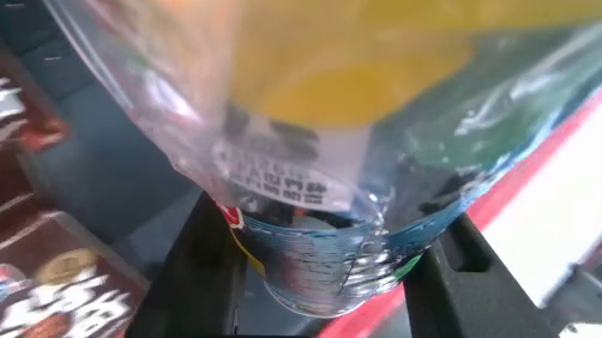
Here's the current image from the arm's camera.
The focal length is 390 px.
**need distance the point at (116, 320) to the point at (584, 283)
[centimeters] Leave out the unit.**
41.2

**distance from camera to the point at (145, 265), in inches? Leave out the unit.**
9.9

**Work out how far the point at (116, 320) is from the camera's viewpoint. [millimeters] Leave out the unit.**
181

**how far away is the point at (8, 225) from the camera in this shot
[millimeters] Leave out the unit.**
115

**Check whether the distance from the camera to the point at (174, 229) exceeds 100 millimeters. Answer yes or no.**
Yes

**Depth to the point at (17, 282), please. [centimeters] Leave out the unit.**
12.5

